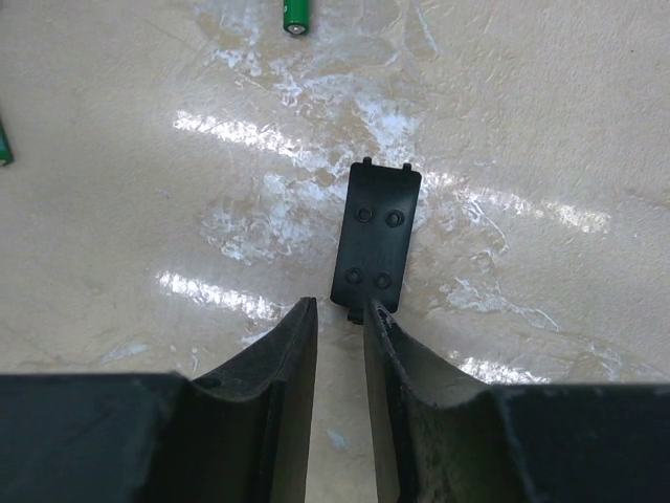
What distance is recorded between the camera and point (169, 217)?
175 millimetres

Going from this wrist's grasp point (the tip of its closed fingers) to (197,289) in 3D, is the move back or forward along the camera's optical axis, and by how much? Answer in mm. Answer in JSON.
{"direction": "forward", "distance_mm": 27}

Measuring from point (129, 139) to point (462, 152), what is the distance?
139 mm

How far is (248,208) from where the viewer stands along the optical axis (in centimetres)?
17.1

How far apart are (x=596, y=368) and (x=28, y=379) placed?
180 mm

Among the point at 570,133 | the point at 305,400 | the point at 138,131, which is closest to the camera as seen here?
the point at 305,400

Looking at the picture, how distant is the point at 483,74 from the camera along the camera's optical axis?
6.13 inches

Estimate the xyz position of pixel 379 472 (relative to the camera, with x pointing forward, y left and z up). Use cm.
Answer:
(10.3, -0.9, -5.4)

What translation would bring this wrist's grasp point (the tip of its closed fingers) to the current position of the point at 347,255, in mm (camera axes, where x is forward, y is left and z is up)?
(13, -3, 19)

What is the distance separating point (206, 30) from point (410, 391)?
0.166 metres

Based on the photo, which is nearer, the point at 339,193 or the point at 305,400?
the point at 305,400

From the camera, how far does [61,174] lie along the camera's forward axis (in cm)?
17.9

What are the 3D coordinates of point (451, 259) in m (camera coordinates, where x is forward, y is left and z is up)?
(0.162, -0.043, -0.001)

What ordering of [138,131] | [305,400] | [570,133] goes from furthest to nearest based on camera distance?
[138,131], [570,133], [305,400]

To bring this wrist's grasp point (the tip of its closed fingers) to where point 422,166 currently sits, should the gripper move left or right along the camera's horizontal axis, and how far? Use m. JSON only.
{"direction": "right", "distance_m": 0.032}

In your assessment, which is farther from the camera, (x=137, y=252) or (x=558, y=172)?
(x=137, y=252)

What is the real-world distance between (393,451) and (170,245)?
0.453ft

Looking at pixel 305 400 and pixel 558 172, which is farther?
pixel 558 172

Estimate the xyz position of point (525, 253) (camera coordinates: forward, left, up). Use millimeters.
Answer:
(159, -70, 2)

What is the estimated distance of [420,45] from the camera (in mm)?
158

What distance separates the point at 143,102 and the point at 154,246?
61 mm

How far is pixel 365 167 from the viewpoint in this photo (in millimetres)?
159

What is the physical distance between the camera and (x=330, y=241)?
168 millimetres

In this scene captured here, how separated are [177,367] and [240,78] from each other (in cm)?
12.6

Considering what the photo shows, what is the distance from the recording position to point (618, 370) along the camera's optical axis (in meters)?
0.158

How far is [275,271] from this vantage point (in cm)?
17.1

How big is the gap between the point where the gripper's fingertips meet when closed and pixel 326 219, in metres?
0.038
